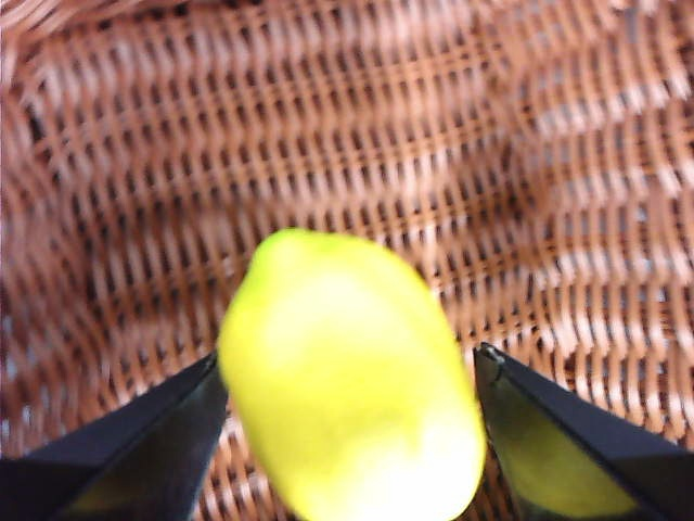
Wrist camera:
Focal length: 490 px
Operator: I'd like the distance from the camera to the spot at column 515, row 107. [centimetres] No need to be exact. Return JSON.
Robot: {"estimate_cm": 15}
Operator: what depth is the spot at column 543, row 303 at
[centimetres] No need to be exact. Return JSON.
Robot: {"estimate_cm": 16}
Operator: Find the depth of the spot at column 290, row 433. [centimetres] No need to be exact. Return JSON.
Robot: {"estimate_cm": 10}
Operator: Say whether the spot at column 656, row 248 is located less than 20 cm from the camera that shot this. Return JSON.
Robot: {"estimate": true}
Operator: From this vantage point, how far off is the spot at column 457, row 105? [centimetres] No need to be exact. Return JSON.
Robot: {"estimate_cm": 15}
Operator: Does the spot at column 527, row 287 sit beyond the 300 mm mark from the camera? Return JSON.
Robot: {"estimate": false}
